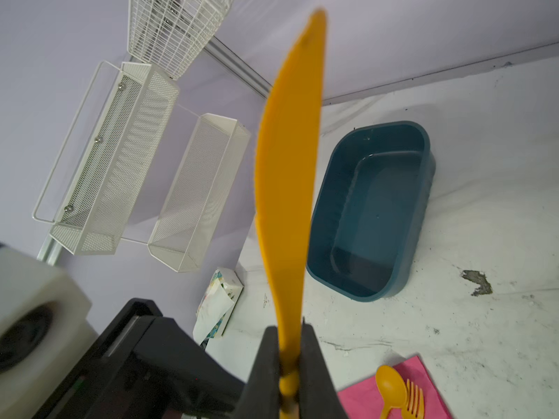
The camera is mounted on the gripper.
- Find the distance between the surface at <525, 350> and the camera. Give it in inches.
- 8.9 inches
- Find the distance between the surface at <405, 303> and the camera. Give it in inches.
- 12.5 inches
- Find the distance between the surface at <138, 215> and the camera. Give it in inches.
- 22.0 inches
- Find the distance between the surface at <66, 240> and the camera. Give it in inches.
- 17.6 inches
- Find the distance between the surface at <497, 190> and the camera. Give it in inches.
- 10.9 inches
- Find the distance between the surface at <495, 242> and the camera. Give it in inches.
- 10.4 inches
